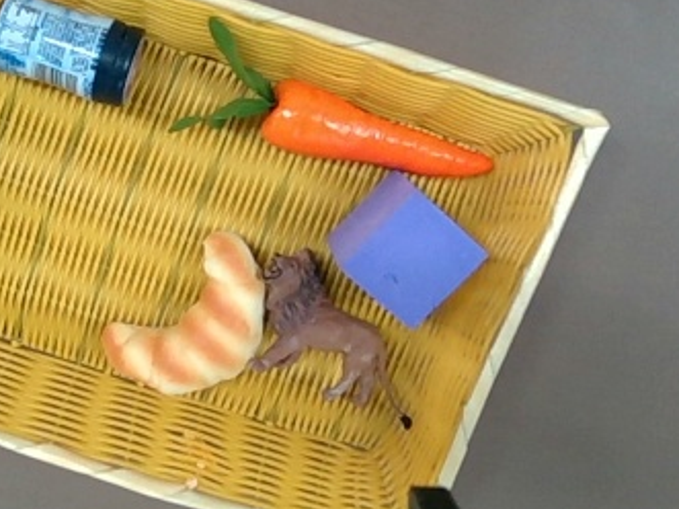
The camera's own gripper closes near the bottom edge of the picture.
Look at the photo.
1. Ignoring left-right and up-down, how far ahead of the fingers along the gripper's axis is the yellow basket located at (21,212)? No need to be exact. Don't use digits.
Thirty-five centimetres
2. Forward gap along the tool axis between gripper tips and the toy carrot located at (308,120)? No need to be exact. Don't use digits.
Thirty centimetres
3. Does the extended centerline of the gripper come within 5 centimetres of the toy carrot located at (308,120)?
No
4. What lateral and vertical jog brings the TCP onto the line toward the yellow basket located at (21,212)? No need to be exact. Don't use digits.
Twelve centimetres left; two centimetres up
